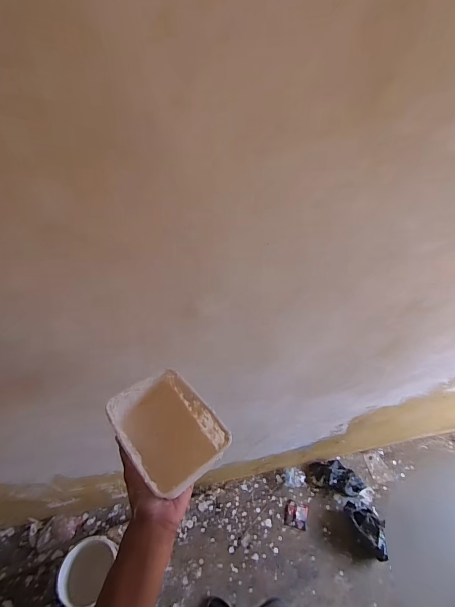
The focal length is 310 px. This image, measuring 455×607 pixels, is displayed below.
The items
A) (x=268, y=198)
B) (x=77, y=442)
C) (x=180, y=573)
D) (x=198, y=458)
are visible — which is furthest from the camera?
(x=180, y=573)

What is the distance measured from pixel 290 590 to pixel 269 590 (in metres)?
0.084

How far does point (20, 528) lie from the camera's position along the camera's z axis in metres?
1.165

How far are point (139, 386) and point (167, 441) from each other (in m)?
0.095

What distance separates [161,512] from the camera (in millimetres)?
405

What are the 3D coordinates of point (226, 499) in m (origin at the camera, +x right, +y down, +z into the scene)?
(-0.004, 0.816, 1.316)

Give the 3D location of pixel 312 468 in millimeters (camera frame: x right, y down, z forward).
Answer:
(386, 751, 1425)

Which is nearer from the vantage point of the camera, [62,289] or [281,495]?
[62,289]

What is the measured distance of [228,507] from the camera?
1.298m

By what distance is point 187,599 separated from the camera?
43.48 inches

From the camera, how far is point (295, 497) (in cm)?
132.8

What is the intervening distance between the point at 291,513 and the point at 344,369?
0.813 meters

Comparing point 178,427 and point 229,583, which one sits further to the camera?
point 229,583

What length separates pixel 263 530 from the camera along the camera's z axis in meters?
1.259

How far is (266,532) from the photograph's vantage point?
1.253 metres

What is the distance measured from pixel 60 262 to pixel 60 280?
0.032m

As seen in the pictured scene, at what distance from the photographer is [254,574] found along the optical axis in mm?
1171

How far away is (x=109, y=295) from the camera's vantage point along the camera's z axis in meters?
0.535

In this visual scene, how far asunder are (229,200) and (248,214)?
35 millimetres

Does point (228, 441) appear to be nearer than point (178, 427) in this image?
Yes

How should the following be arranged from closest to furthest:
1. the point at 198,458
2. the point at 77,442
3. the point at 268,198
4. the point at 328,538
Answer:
1. the point at 268,198
2. the point at 198,458
3. the point at 77,442
4. the point at 328,538

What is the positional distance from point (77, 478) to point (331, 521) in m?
1.006

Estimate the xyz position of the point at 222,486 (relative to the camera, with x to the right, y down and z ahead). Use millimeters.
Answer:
(-20, 766, 1321)
